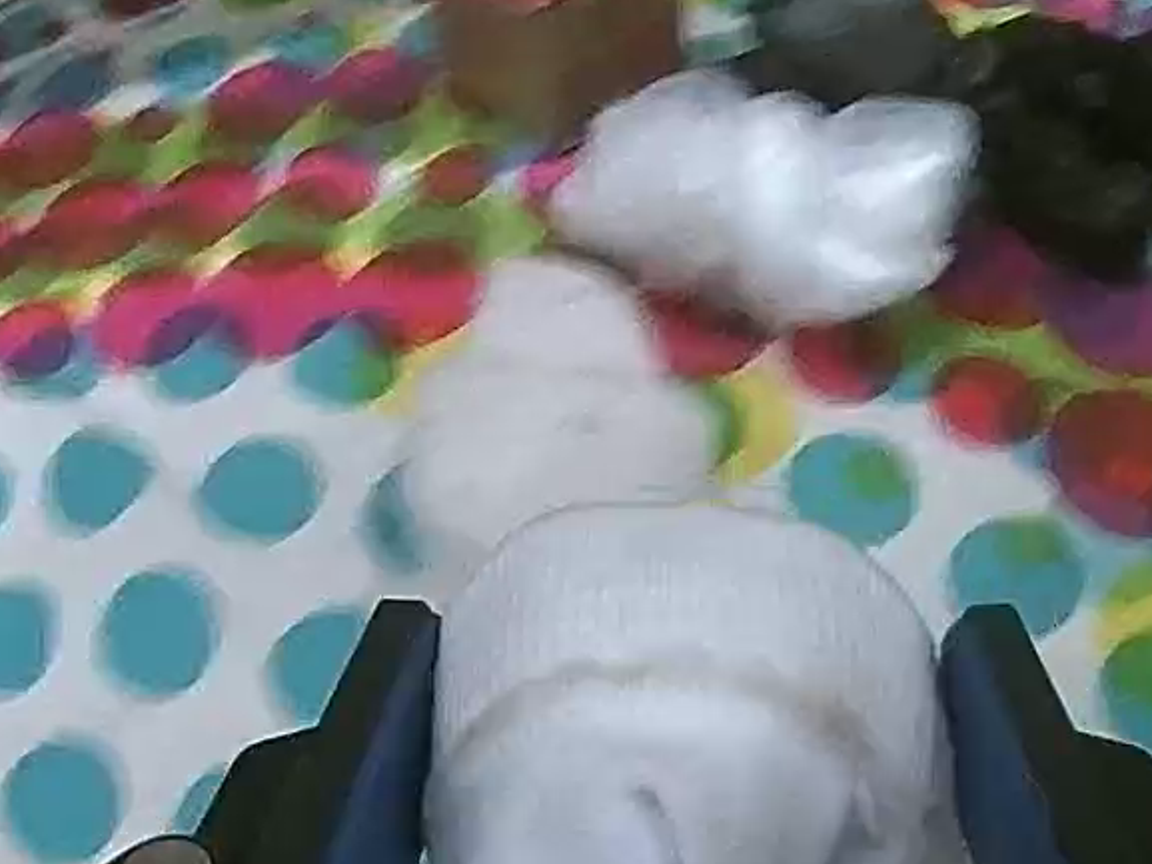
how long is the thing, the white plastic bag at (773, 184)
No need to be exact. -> Maybe 7 cm.
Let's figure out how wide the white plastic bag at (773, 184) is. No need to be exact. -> Probably around 4 cm.
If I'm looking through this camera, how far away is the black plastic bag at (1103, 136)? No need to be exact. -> It's roughly 24 cm from the lens.
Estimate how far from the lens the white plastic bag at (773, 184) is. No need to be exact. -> I'd estimate 23 cm.
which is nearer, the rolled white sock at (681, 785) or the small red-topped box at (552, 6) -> The rolled white sock is closest.
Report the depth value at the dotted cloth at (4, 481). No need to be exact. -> It's 22 cm away.
